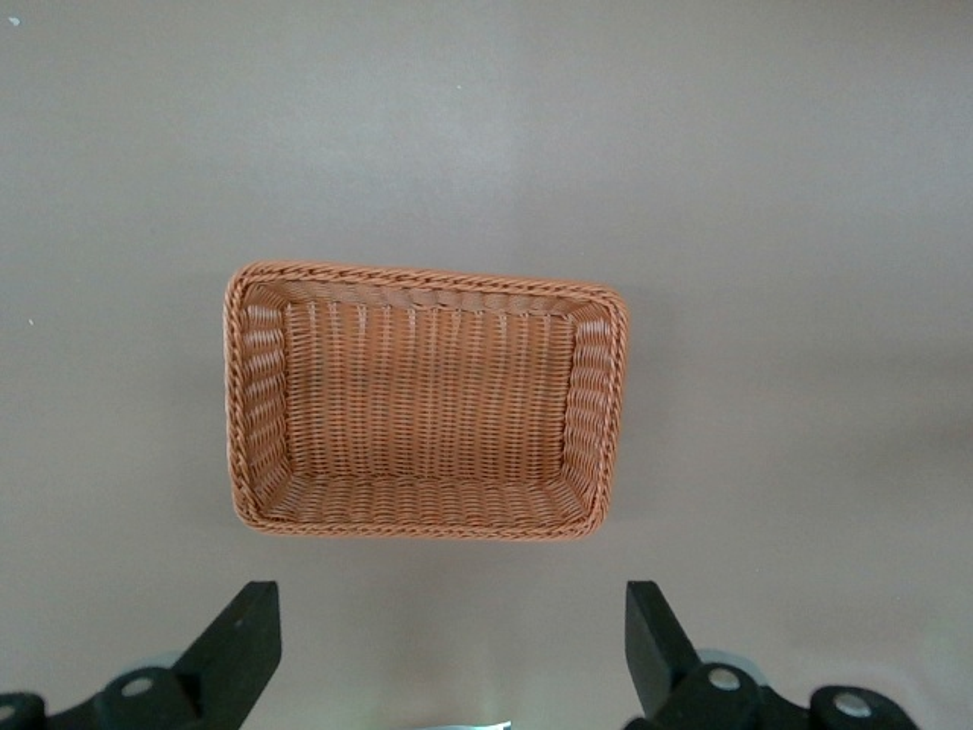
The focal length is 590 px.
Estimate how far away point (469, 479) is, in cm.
59.6
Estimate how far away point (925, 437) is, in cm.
64.5
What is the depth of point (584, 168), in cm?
54.4
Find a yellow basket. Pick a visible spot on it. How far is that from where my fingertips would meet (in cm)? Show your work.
Where the fingertips would meet: pixel (454, 594), depth ≈ 16.4 cm
Yellow basket: pixel (406, 402), depth ≈ 57.1 cm
Forward = object depth - fingertip depth = 57.1 - 16.4 = 40.7 cm
Right of the fingertips ≈ -7.2 cm
Down from the fingertips ≈ -3.3 cm
Total distance = √(forward² + right² + down²) = √(40.7² + (-7.2)² + (-3.3)²) = 41.5 cm
